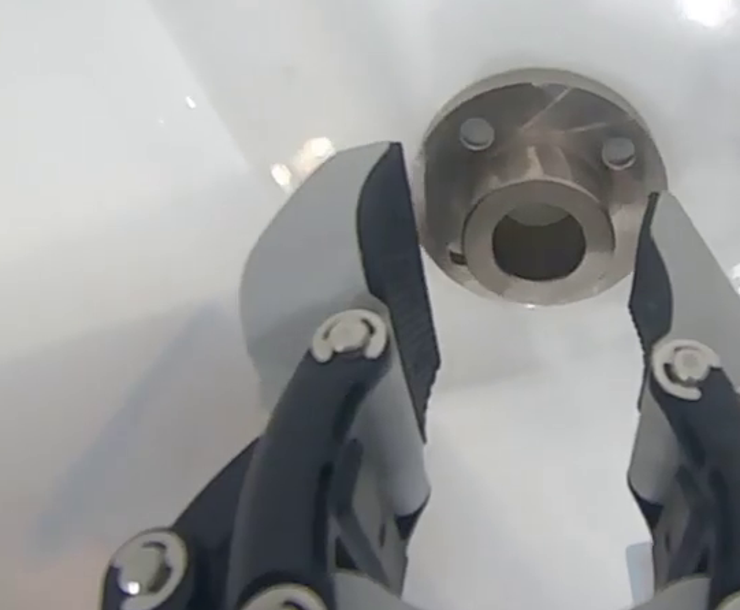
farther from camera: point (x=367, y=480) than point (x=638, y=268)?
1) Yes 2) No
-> 2
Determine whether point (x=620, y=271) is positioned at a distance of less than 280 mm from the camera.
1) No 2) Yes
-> 2
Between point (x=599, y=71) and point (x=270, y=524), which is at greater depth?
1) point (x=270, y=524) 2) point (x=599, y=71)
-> 2
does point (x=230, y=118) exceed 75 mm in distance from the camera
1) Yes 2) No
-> 1
